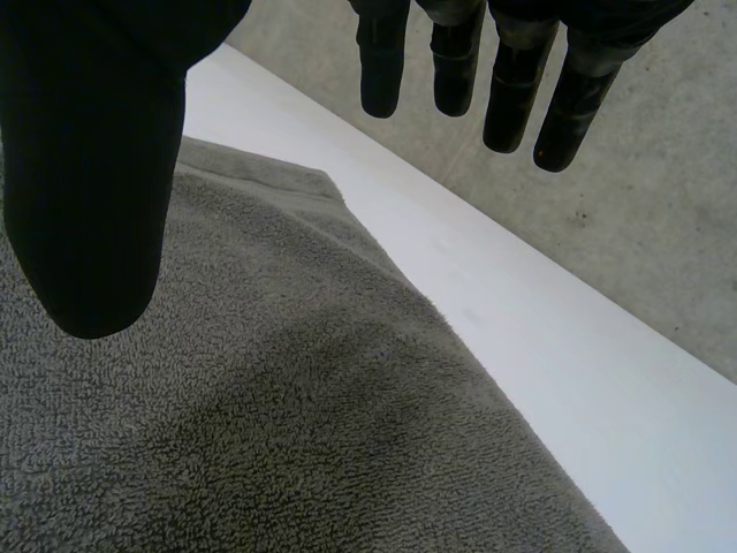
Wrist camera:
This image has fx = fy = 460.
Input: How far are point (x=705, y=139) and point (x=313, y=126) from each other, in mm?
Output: roughly 521 millimeters
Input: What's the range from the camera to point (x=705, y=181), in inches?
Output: roughly 22.2 inches
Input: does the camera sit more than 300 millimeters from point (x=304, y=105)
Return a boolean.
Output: true
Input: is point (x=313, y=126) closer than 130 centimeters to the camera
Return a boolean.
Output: true
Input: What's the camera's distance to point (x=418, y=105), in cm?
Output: roughly 73.4 centimeters
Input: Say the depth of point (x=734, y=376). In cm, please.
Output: roughly 59.1 centimeters
